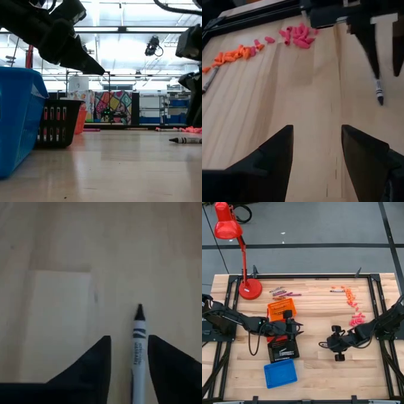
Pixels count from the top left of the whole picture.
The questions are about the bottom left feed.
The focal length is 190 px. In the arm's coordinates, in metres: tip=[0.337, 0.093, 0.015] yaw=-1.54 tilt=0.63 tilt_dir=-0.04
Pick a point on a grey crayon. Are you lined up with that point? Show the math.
Grey crayon: pixel (136, 363)
Going straight down, the gripper lands at: (126, 346)
Error right in the picture ~ 0.005 m
Error up in the picture ~ -0.011 m
Picture right, in the arm's axes = (cos(yaw), sin(yaw)) = (cos(-1.54), sin(-1.54)) = (0.031, -1.000)
Picture up, in the arm's axes = (-sin(yaw), cos(yaw)) = (1.000, 0.031)
Move = error right * picture right + error up * picture up = 0.005 * (0.031, -1.000) + (-0.011) * (1.000, 0.031) = (-0.011, -0.005) m
Goal = tip + move = (0.337, 0.093) + (-0.011, -0.005) = (0.326, 0.088) m
Length of the move = sqrt((-0.011)**2 + (-0.005)**2) = 0.012 m
Lined up (within 0.02 m)? 0.012 < 0.02, so yes
